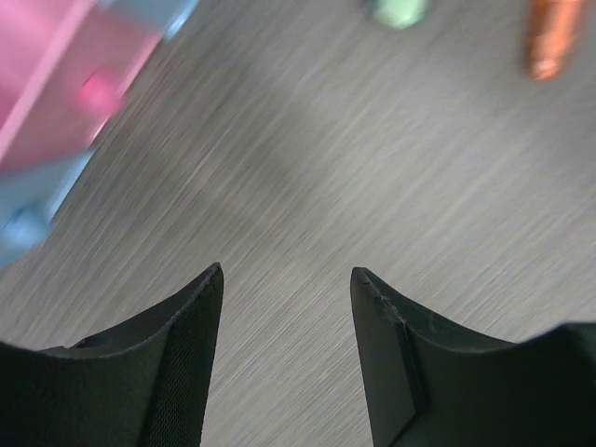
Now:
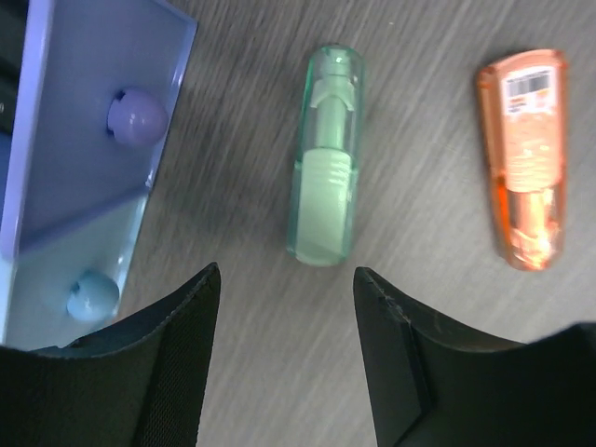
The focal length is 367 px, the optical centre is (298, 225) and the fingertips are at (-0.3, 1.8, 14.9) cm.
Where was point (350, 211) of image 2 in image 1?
out of view
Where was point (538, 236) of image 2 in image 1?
[561, 42]
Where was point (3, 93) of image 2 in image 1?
out of view
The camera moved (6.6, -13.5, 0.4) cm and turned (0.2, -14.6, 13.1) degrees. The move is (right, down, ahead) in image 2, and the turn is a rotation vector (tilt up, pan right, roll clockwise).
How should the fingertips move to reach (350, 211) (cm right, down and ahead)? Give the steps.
Match in image 1: out of view, so can't triangulate
Estimated depth ≈ 15.2 cm
Right of the camera = (x − centre x) × depth ÷ focal length = (350 − 298) × 15.2 ÷ 367 = 2.2 cm
Down from the camera = (y − centre y) × depth ÷ focal length = (211 − 225) × 15.2 ÷ 367 = -0.6 cm
Offset = (right, down, depth) − fingertips = (2.2, -0.6, 15.2) − (-0.3, 1.8, 14.9) = (2.5, -2.4, 0.3) cm
Would closing now pinch that exact spot? no
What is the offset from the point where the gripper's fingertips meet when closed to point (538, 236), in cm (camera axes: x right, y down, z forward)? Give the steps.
Match in image 1: (561, 42)
Lens distortion: small
With the camera's turn undone = (561, 42) rotated by (-0.2, 14.6, -13.1) degrees = (669, -81)
Parallax in y = -81 − 236 = -317 px
Pixels from centre = -81 − 225 = -306 px
Depth = (focal length × move down − pixels from centre × move ahead) ÷ parallax = (367 × (-13.5) − (-306) × 0.4) ÷ (-317) = (-4954.5 − (-122.4)) ÷ (-317) = -4832.1 ÷ (-317) = 15.2 cm
Right of the camera ≈ 10.1 cm
Down from the camera ≈ 0.4 cm
Offset = (right, down, depth) − fingertips = (10.1, 0.4, 15.2) − (-0.3, 1.8, 14.9) = (10.4, -1.4, 0.3) cm
Would closing now pinch that exact spot? no
